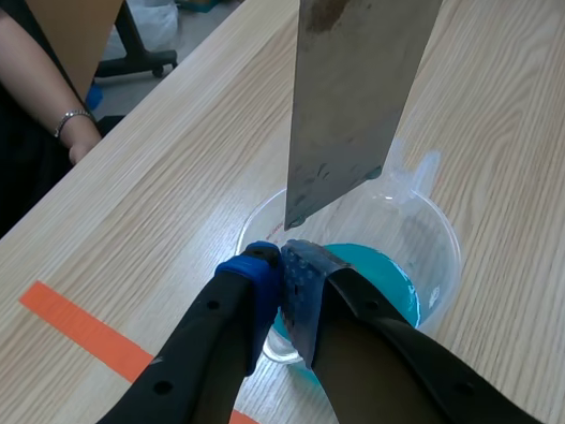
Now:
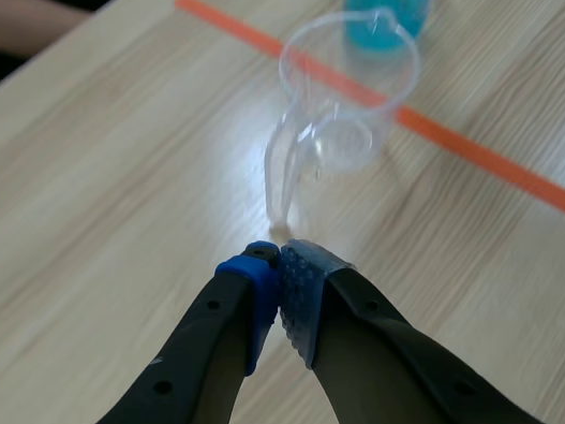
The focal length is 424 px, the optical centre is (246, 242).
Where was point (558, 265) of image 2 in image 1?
out of view
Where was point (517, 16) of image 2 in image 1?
[562, 263]
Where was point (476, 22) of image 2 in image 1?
[499, 281]
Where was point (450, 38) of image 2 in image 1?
[467, 322]
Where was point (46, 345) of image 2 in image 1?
out of view
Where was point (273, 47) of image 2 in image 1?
hidden
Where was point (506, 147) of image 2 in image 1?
out of view
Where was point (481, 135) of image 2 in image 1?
out of view
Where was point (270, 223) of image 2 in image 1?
out of view
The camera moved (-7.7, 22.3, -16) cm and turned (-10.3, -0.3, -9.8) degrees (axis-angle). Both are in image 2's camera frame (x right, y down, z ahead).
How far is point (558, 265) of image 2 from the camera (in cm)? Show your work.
Same point in image 1: out of view, so can't triangulate
Depth by eye ≈ 30.1 cm
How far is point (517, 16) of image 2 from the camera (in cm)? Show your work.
Same point in image 1: (562, 263)
Lens distortion: small
Without the rotation = (562, 263) rotated by (10.3, 0.3, 9.8) degrees = (562, 241)
Parallax in y = 241 − 16 = 225 px
Pixels from centre = 241 − 242 = -1 px
Depth = (focal length × move down − pixels from centre × move ahead) ÷ parallax = (424 × 22.3 − (-1) × (-16)) ÷ 225 = (9455.2 − 16) ÷ 225 = 9439.2 ÷ 225 = 42.0 cm
